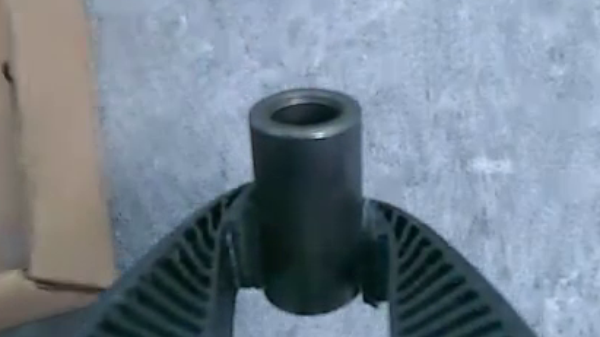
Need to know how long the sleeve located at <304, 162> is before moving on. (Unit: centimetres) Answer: 4.0 centimetres
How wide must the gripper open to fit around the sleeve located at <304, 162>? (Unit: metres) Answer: 0.019 metres
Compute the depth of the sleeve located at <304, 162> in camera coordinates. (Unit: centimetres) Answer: 10.8 centimetres
